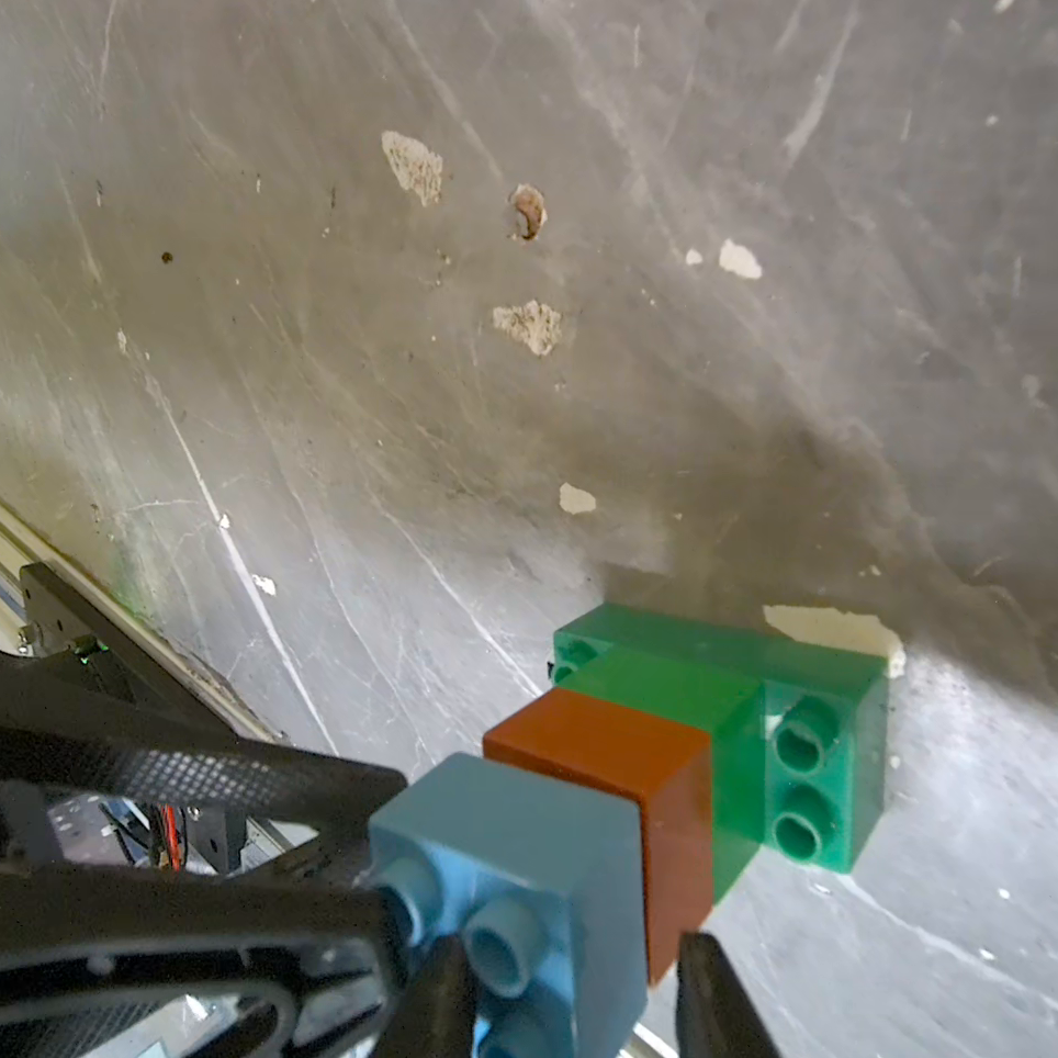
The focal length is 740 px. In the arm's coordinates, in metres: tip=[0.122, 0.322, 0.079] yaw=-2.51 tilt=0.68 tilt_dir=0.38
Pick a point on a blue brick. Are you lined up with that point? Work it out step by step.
Blue brick: at (504, 853)
Spot straight below the gripper: (564, 975)
Gap right in the picture ≈ -0.009 m
Gap up in the picture ≈ 0.014 m
Picture right, in the arm's axes = (cos(yaw), sin(yaw)) = (cos(-2.51), sin(-2.51)) = (-0.807, -0.590)
Picture up, in the arm's axes = (-sin(yaw), cos(yaw)) = (0.590, -0.807)
Move = gap right × picture right + gap up × picture up = -0.009 × (-0.807, -0.590) + 0.014 × (0.590, -0.807) = (0.016, -0.006) m
Goal = tip + move = (0.122, 0.322) + (0.016, -0.006) = (0.138, 0.316) m
Distance to move = √(0.016² + (-0.006)²) = 0.017 m
Lined up (within 0.02 m)? 0.017 < 0.02, so yes
